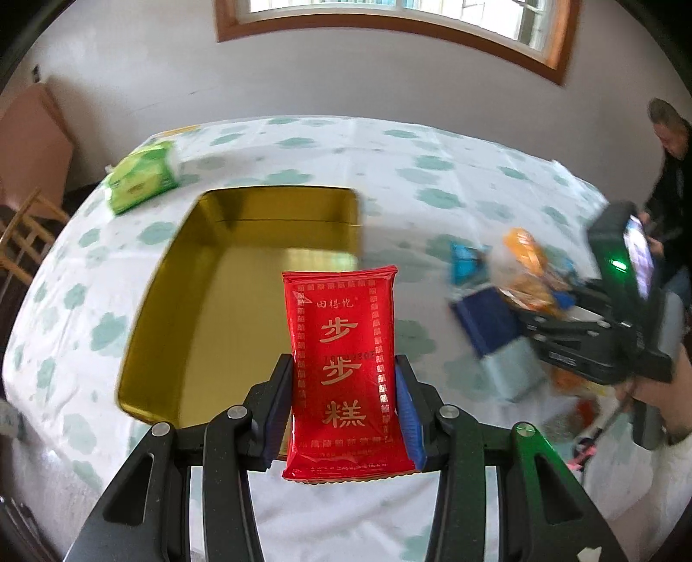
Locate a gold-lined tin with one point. x=181, y=277
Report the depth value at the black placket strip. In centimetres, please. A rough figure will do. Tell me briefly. I can't answer that: there isn't a black placket strip in the photo.
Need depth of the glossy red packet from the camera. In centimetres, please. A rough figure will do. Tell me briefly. Roughly 11 centimetres from the viewpoint.
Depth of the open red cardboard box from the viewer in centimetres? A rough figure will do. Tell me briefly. I can't spot any open red cardboard box.
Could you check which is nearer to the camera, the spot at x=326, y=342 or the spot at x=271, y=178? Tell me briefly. Going with the spot at x=326, y=342.
